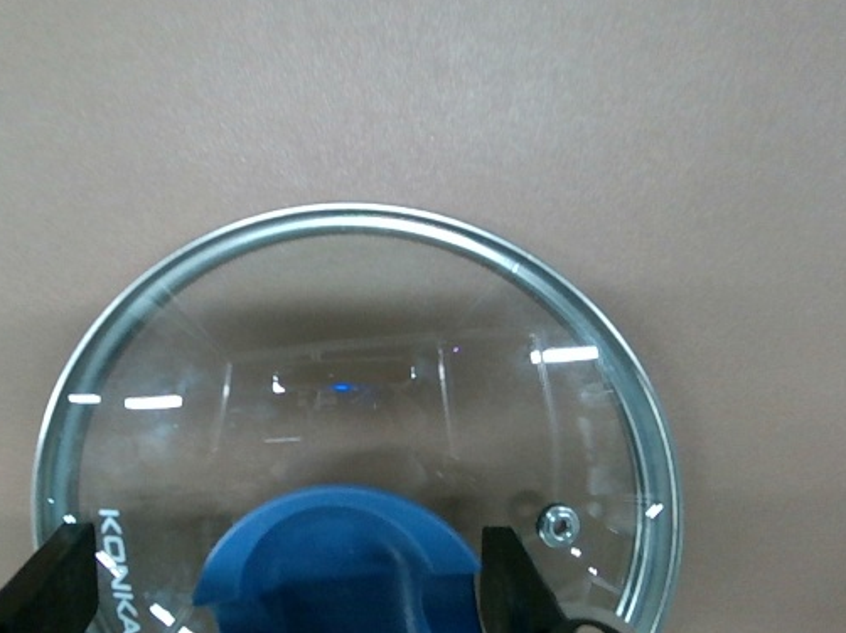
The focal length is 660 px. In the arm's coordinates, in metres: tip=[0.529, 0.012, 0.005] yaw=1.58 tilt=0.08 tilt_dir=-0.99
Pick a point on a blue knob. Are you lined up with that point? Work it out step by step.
Blue knob: at (344, 586)
Spot straight below the gripper: (291, 538)
Gap right in the image ≈ 0.015 m
Gap up in the image ≈ 0.000 m
Image right, in the arm's axes = (cos(yaw), sin(yaw)) = (cos(1.58), sin(1.58)) = (-0.009, 1.000)
Image up, in the arm's axes = (-sin(yaw), cos(yaw)) = (-1.000, -0.009)
Move = gap right * image right + gap up * image up = 0.015 * (-0.009, 1.000) + 0.000 * (-1.000, -0.009) = (0.000, 0.015) m
New position = tip + move = (0.529, 0.012) + (0.000, 0.015) = (0.529, 0.027) m
Distance to move = sqrt(0.000^2 + 0.015^2) = 0.015 m
Lined up (within 0.02 m)? 0.015 < 0.02, so yes
